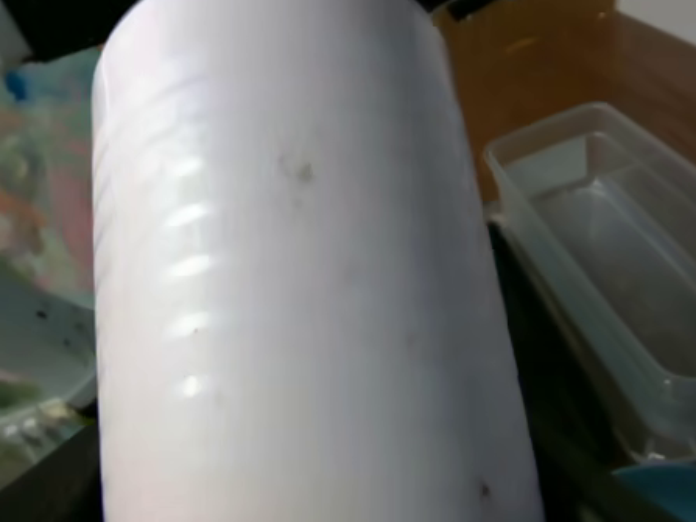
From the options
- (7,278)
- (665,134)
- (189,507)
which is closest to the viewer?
(189,507)

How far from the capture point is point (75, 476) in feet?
0.259

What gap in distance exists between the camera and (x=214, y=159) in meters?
0.070

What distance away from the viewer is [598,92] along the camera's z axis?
73.1cm

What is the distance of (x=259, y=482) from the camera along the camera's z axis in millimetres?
60

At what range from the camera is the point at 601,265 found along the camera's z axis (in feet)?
1.725

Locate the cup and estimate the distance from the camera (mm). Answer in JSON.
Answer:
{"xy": [295, 290], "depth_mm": 66}

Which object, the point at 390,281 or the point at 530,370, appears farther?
the point at 530,370

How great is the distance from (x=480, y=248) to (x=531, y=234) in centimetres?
44.6

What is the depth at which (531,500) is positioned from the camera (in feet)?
0.245

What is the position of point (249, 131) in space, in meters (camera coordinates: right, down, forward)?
(-0.014, -0.018, 0.071)

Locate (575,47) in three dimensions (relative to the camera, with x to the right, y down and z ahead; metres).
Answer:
(0.360, -0.340, 0.830)

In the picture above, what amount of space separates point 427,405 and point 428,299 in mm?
14

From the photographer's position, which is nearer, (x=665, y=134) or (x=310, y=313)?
(x=310, y=313)

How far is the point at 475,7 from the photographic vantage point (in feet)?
0.580

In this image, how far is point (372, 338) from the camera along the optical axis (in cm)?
6.6

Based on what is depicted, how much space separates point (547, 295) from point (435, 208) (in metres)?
0.465
